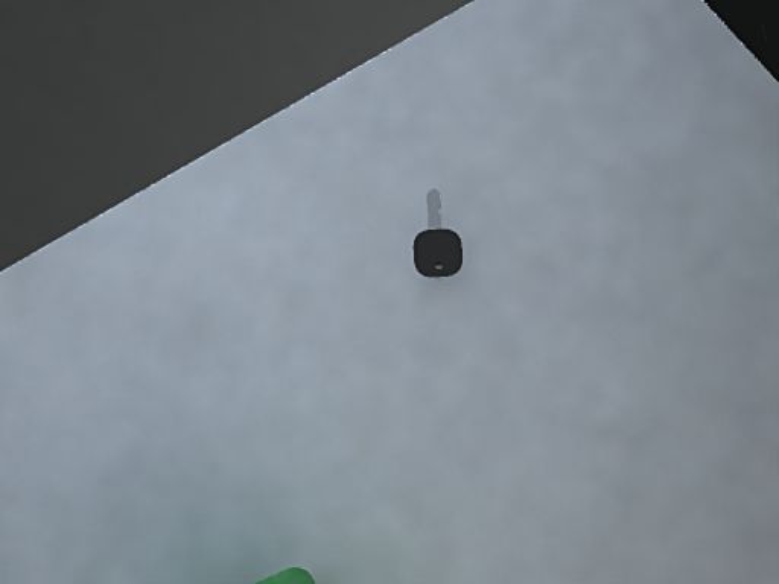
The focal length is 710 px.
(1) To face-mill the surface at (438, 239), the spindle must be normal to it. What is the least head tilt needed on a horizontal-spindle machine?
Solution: 90°
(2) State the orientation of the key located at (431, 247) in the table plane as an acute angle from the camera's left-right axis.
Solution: 88°
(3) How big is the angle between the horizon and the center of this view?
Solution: 74°
